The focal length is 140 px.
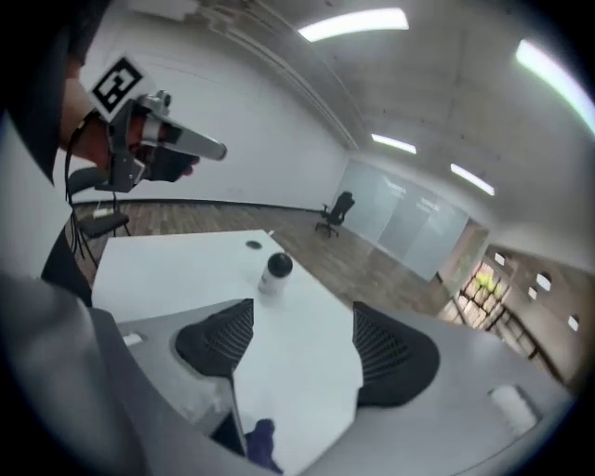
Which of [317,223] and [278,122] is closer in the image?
[278,122]

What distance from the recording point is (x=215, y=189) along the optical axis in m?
2.26

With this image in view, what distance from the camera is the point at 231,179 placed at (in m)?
2.37

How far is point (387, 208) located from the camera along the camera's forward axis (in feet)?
12.15

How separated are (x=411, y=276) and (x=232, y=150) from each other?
465.0 cm

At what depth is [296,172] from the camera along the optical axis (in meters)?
3.28

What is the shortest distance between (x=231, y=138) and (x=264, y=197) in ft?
4.70

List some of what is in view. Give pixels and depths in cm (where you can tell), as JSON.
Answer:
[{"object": "small dark blue scrap", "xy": [262, 438]}, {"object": "disc", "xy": [254, 245], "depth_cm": 49.8}]

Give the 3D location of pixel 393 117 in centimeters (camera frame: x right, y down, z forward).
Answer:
(228.2, -288.8, 246.3)

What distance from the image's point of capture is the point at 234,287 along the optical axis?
0.31 meters

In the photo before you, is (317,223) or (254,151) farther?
(317,223)

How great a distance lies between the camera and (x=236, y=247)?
447 mm

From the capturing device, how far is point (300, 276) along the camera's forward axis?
443 mm

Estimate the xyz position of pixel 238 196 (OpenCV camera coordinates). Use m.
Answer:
(-1.247, -0.786, 2.661)

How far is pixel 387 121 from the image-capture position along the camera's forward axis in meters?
2.68

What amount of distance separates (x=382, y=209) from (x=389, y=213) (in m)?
0.22

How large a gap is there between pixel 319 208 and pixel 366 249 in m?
2.15

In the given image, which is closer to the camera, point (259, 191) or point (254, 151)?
point (254, 151)
